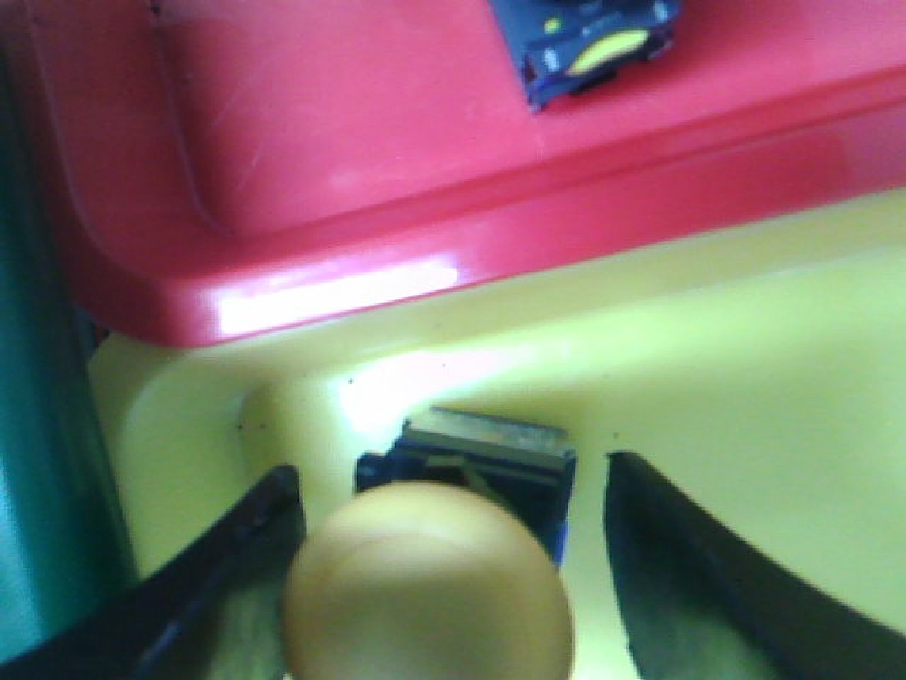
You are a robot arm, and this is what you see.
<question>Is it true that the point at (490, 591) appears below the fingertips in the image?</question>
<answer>yes</answer>
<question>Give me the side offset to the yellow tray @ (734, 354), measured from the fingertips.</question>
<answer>right by 5.9 cm</answer>
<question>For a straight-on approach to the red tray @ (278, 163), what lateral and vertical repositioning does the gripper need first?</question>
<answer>left by 4.4 cm, up by 4.8 cm</answer>
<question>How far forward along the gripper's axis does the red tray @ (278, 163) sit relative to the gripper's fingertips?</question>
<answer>7.1 cm</answer>
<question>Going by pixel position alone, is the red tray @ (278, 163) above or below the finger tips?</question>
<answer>above</answer>
